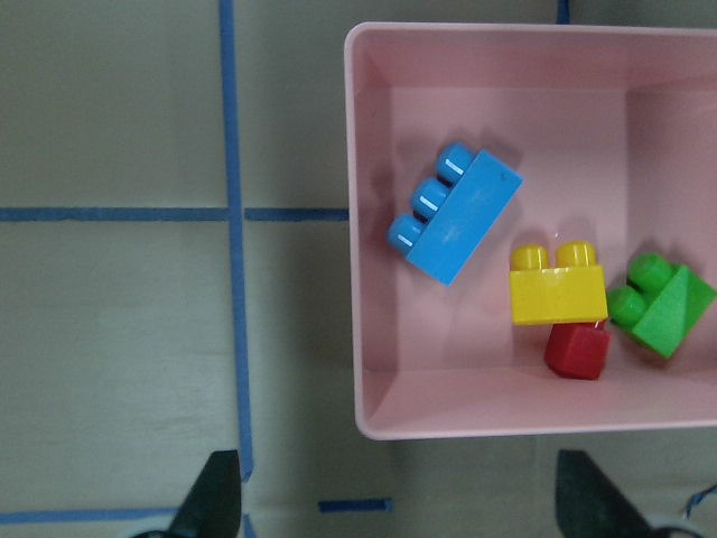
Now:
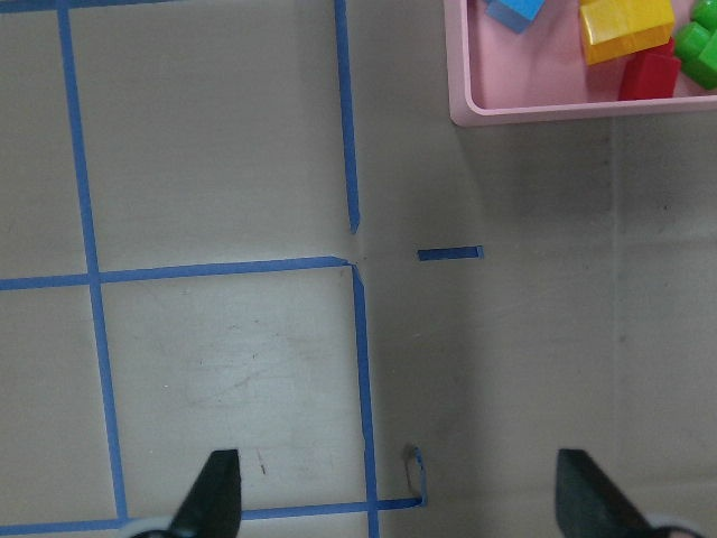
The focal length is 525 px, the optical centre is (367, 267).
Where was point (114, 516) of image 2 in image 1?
out of view
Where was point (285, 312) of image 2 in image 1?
hidden
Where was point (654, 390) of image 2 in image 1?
out of view
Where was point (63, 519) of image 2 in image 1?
out of view
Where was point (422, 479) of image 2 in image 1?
out of view
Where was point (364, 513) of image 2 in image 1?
out of view
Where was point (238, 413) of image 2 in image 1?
out of view
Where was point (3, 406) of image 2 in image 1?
out of view
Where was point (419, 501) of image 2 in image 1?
out of view
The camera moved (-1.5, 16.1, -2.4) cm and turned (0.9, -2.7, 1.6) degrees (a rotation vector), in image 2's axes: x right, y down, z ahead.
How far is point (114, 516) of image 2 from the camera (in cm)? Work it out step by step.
Match in image 1: out of view, so can't triangulate
Depth: about 52.1 cm
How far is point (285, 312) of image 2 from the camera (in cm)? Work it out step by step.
Match in image 1: hidden, so can't triangulate
Depth: about 49.1 cm
